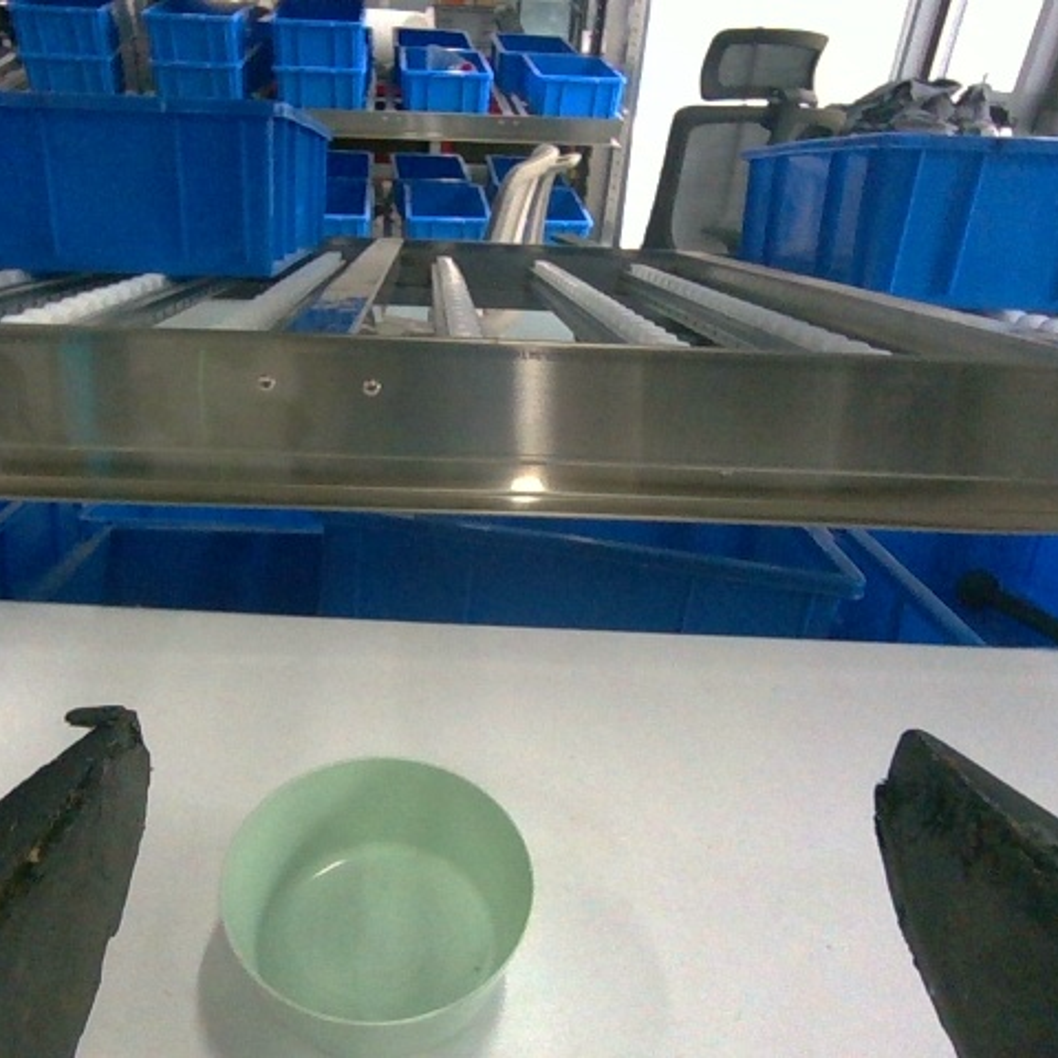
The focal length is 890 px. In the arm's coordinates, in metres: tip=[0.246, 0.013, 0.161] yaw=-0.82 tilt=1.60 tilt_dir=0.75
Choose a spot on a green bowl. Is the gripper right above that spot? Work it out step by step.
Green bowl: pixel (375, 915)
Where the gripper would land: below the picture
Error right in the picture ≈ -0.031 m
Error up in the picture ≈ 0.171 m
Picture right, in the arm's axes = (cos(yaw), sin(yaw)) = (cos(-0.82), sin(-0.82)) = (0.682, -0.731)
Picture up, in the arm's axes = (-sin(yaw), cos(yaw)) = (0.731, 0.682)
Move = error right × picture right + error up × picture up = -0.031 × (0.682, -0.731) + 0.171 × (0.731, 0.682) = (0.104, 0.139) m
Goal = tip + move = (0.246, 0.013) + (0.104, 0.139) = (0.350, 0.152) m
Length of the move = √(0.104² + 0.139²) = 0.174 m
Lined up (within 0.02 m)? 0.174 ≥ 0.02, so no
